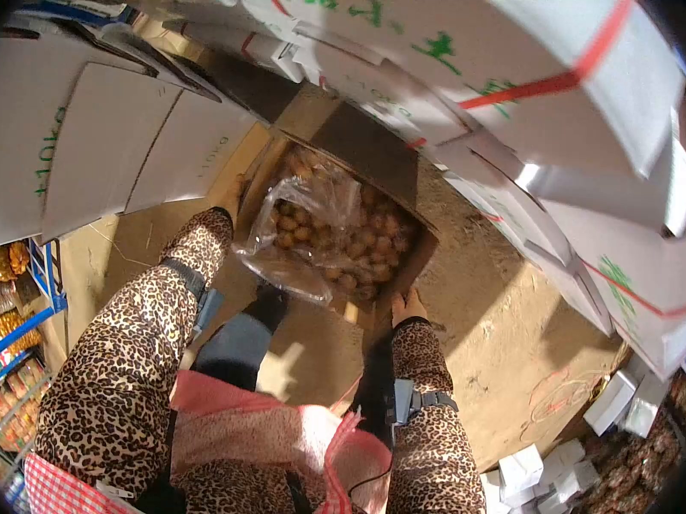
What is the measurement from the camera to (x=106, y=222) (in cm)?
77.7

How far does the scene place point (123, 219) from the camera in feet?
2.697

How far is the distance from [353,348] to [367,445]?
1.652ft

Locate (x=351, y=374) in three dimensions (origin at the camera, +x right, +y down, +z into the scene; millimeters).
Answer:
(36, 452, 946)

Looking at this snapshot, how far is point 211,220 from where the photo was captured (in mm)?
378

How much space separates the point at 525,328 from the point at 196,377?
43.33 inches

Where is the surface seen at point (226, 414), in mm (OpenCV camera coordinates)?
(-195, 268, 356)

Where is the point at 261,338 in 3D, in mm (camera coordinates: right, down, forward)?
(-193, 195, 591)

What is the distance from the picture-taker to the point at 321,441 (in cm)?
40.3

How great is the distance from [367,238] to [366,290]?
12.9cm

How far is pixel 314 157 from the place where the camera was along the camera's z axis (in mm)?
528

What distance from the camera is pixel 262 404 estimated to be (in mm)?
423

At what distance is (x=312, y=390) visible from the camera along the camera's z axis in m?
1.006

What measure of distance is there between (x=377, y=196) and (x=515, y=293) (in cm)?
64.2

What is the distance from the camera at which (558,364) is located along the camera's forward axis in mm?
912

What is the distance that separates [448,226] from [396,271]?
0.270m

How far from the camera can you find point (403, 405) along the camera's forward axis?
320mm

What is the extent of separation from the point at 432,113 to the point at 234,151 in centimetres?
45.0
